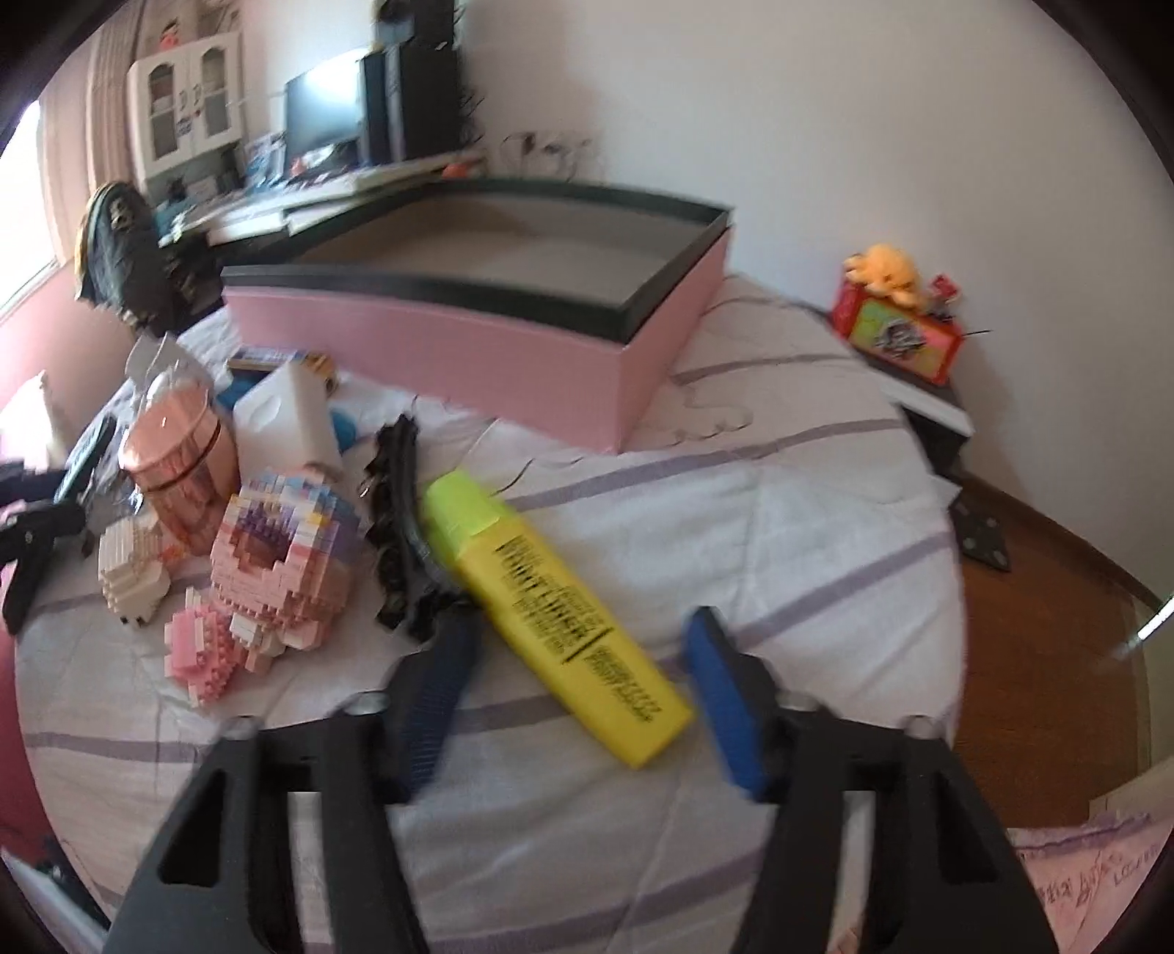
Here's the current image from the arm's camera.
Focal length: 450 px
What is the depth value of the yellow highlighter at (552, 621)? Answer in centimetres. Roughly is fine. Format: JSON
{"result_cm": 11}
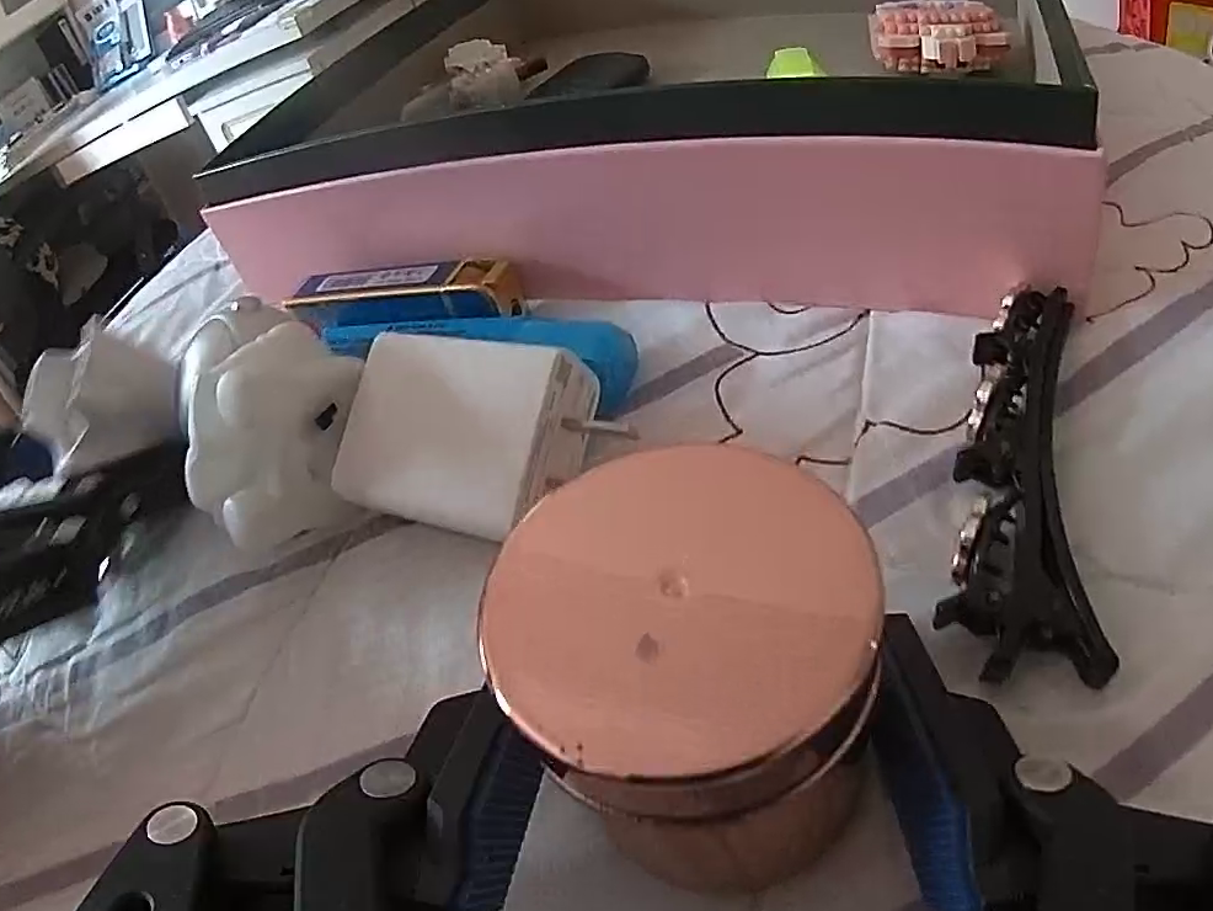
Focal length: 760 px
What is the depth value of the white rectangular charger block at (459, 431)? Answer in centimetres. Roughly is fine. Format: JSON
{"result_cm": 15}
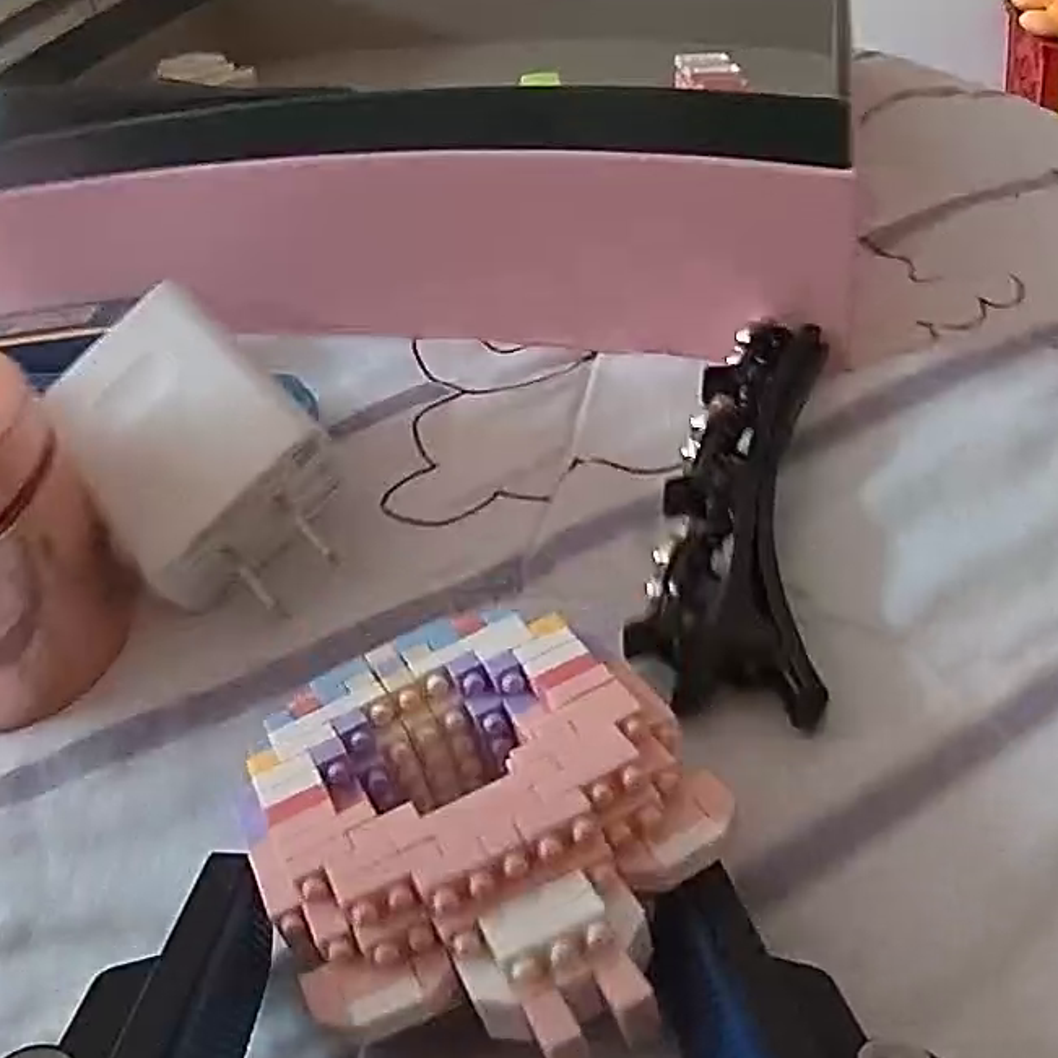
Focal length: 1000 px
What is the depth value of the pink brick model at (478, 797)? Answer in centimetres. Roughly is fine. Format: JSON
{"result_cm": 10}
